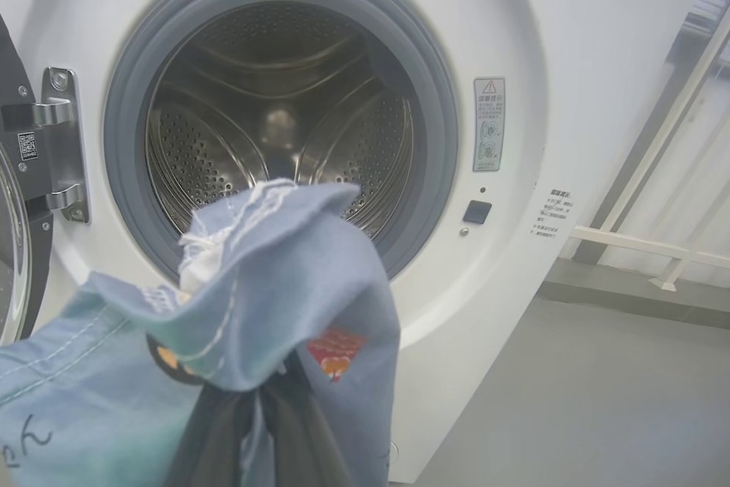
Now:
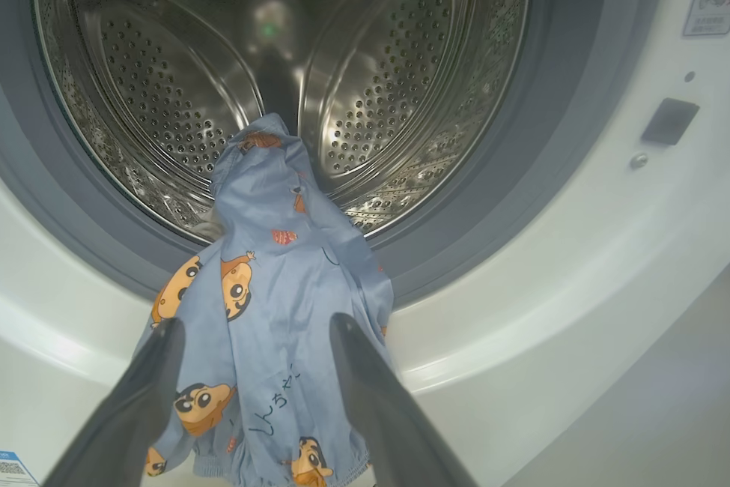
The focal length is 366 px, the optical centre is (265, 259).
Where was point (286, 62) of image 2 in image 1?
[287, 150]
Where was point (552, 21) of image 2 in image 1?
[413, 158]
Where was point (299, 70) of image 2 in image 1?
[295, 156]
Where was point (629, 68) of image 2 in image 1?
[447, 185]
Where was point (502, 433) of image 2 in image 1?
[415, 412]
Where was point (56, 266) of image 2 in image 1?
[139, 269]
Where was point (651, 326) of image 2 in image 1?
[497, 333]
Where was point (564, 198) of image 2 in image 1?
[426, 250]
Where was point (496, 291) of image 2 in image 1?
[395, 304]
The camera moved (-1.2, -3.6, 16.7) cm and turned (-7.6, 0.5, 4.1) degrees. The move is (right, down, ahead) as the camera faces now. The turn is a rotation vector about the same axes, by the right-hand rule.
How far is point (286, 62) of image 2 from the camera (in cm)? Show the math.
Same point in image 1: (287, 150)
Lens distortion: small
Without the rotation = (287, 150) rotated by (7.6, -0.5, -4.1) degrees = (275, 93)
Shift in y = 93 - 62 = 31 px
Pixels from centre = 93 - 259 = -166 px
Depth = (focal length × move down - pixels from centre × move ahead) / shift = (366 × (-3.6) - (-166) × 16.7) / 31 = (-1317.6 - (-2772.2)) / 31 = 1454.6 / 31 = 46.9 cm
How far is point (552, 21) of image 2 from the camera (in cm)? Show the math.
Same point in image 1: (413, 158)
Lens distortion: too large to triangulate
Depth ≈ 17.5 cm
